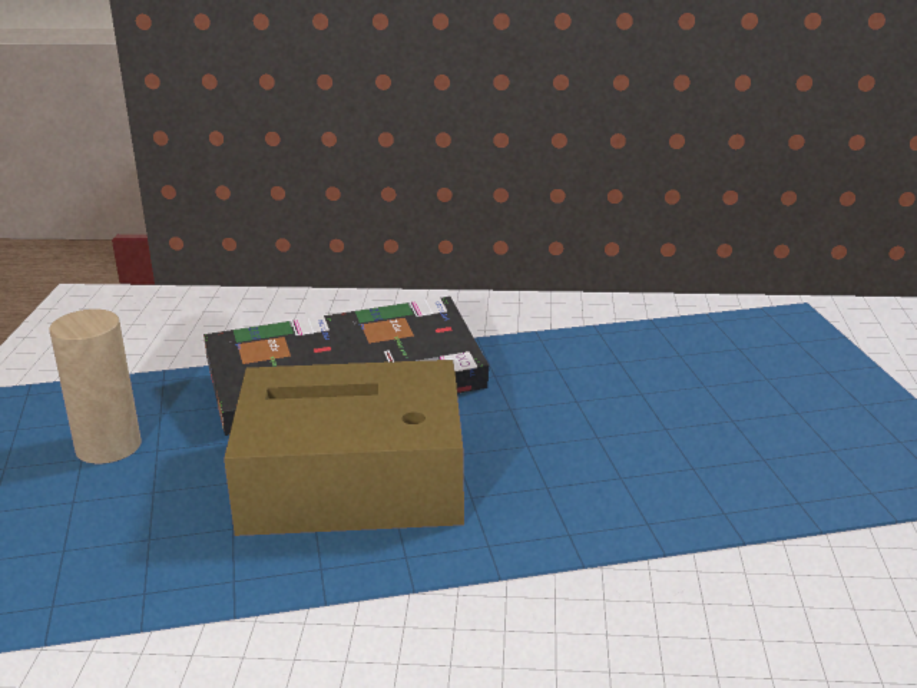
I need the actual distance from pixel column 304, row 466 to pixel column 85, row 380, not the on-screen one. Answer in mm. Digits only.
153
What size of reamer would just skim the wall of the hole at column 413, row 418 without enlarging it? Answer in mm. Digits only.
13
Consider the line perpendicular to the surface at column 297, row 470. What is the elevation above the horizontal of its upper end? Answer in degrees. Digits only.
0
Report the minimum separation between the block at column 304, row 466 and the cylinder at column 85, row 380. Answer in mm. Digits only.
71
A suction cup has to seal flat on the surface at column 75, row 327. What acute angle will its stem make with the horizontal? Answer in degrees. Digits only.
90
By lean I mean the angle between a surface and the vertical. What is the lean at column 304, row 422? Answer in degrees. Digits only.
90
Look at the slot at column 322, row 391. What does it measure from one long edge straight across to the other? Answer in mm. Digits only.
14
